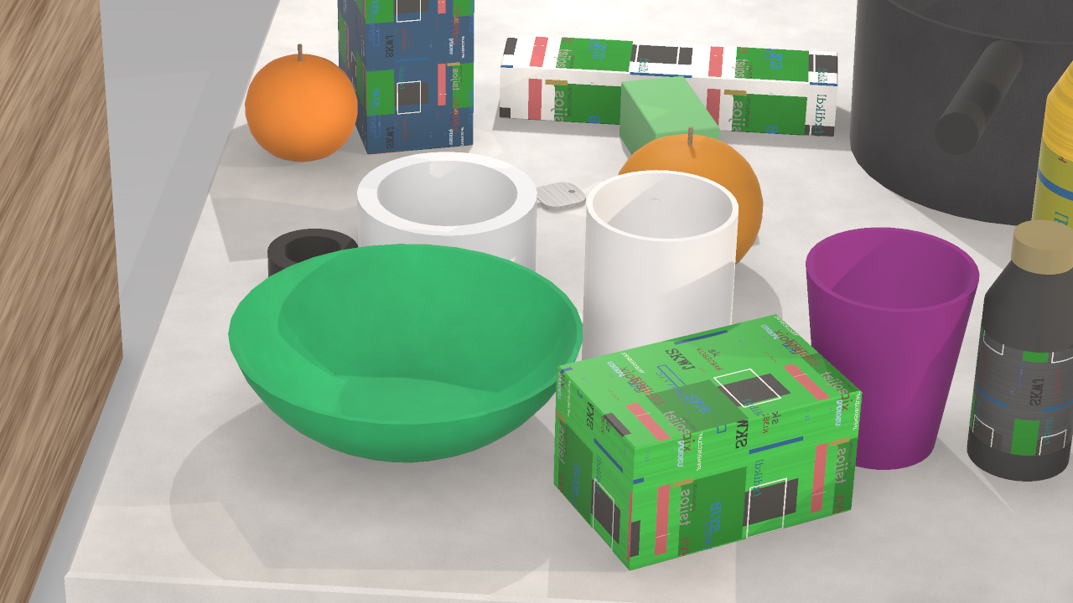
Question: Depth reading at the box at (x=710, y=71)? Answer in meters.
Answer: 1.64

Question: Where along the depth axis is the key at (x=560, y=197), counting from the camera? Answer in meters.
Answer: 1.57

Question: Could you work out the distance between the box at (x=710, y=71) and the key at (x=560, y=197)? Answer in meters.
Answer: 0.14

Question: how about the bottle at (x=1026, y=360), is it farther than 0.5 meters from the camera
Answer: Yes.

Question: the camera and the cup at (x=892, y=341) less than 0.7 meters apart?
Answer: No.

Question: What distance is the spot at (x=596, y=78) from the camera at? Answer in meters.
Answer: 1.64

Question: Is the spot at (x=780, y=503) less than 2 meters from the camera?
Answer: Yes.

